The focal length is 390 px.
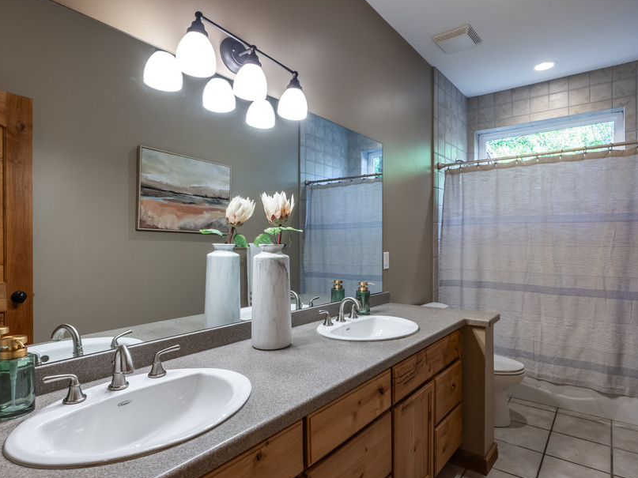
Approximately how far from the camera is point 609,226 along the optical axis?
245 centimetres

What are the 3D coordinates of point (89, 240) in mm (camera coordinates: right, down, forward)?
(-622, 4, 1096)

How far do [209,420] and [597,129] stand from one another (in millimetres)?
3521

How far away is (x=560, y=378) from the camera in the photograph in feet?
8.52

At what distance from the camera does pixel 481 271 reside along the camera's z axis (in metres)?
2.91

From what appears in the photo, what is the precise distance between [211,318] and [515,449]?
6.08ft

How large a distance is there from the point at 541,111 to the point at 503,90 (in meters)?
0.39

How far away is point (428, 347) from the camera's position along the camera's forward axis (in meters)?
1.57

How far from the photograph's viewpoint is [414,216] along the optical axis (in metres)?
2.79

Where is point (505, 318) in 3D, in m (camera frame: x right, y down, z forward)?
(1.35, 0.57, 2.80)

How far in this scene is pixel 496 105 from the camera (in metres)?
3.42

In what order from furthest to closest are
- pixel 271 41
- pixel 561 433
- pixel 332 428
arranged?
1. pixel 561 433
2. pixel 271 41
3. pixel 332 428

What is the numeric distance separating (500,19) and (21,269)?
8.74 feet

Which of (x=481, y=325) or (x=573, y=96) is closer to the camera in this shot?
(x=481, y=325)

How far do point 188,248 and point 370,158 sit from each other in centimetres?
134

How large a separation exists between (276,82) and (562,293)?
7.45ft

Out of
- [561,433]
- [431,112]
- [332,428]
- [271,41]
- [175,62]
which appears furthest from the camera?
[431,112]

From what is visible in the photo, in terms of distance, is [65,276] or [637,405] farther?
[637,405]

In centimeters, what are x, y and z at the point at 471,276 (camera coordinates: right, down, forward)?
(115, 29, 293)

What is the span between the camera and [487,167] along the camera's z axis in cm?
289

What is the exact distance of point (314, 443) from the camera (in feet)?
3.20

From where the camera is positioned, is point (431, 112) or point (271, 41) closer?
point (271, 41)

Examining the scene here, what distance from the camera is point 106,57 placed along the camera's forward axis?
45.3 inches
